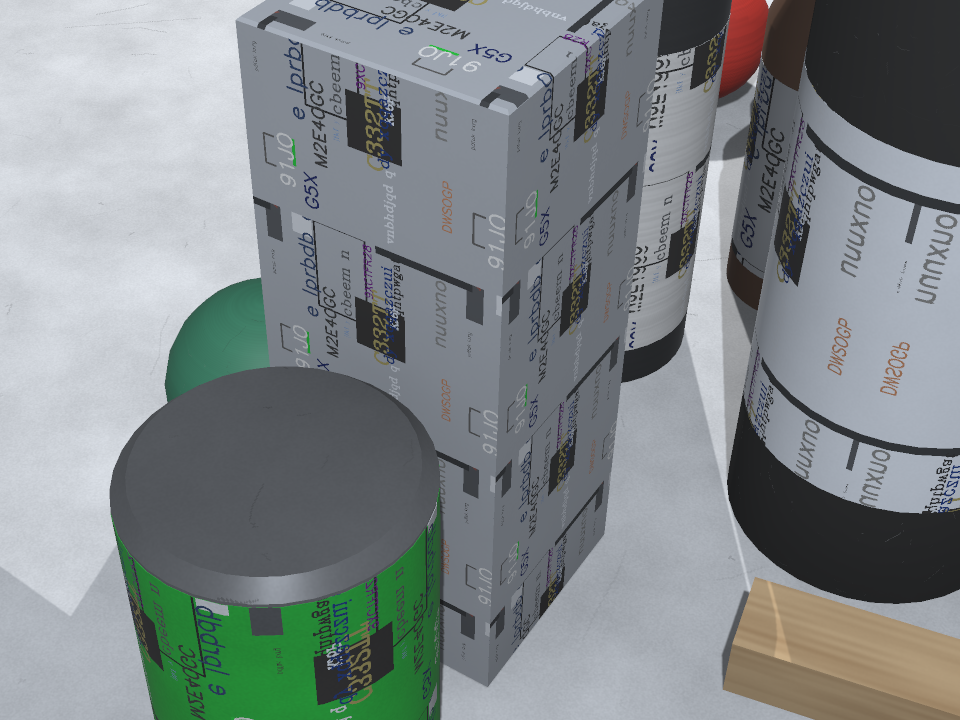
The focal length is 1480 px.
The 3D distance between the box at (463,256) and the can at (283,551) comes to 0.075 m.
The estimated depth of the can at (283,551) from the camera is 0.312 m.
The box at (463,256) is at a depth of 0.325 m.
